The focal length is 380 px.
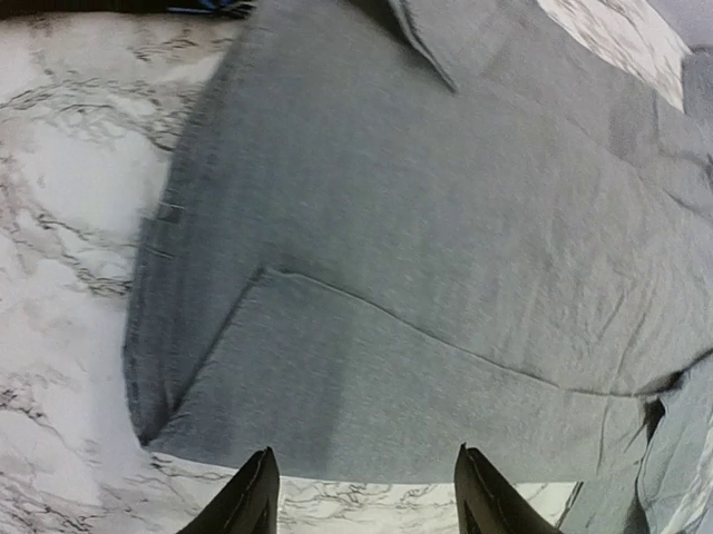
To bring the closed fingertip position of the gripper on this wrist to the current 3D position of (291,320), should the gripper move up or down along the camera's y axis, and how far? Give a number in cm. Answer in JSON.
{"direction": "up", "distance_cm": 3.1}

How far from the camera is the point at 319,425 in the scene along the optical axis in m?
0.182

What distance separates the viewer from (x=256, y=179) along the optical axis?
0.545 ft

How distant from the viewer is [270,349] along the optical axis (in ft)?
0.568

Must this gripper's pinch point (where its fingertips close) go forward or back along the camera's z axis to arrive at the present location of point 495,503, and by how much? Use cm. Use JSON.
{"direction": "back", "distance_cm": 3.0}

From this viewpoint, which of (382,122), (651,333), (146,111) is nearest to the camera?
(146,111)

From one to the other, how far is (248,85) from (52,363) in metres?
0.171

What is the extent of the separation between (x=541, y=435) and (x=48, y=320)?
1.016 ft

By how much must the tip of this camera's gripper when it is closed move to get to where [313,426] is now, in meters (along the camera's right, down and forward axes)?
(-0.027, 0.025, 0.088)

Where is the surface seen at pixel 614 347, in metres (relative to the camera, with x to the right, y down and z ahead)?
(0.198, 0.058, 0.248)

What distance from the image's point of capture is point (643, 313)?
26.0 cm

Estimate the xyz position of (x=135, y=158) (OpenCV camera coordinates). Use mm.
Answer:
(-107, -54, 148)

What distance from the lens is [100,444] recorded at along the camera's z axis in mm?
149

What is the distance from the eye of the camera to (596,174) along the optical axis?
0.762 ft

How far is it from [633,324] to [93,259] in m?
0.372

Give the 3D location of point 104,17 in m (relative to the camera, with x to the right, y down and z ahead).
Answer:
(-0.137, -0.136, 0.133)

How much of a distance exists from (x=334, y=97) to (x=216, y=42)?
2.69 inches

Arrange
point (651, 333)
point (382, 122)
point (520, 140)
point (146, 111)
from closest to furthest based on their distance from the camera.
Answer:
1. point (146, 111)
2. point (382, 122)
3. point (520, 140)
4. point (651, 333)

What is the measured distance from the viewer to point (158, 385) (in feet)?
0.515

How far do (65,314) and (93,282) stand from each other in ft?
0.077

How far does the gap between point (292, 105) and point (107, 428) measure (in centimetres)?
18.8

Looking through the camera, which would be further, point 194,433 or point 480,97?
point 480,97

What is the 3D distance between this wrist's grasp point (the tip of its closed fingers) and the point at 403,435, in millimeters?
112

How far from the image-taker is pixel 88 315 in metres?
0.146

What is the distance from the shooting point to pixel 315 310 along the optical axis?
17.8 centimetres

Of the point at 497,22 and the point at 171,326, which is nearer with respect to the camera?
the point at 171,326

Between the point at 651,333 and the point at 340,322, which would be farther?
the point at 651,333
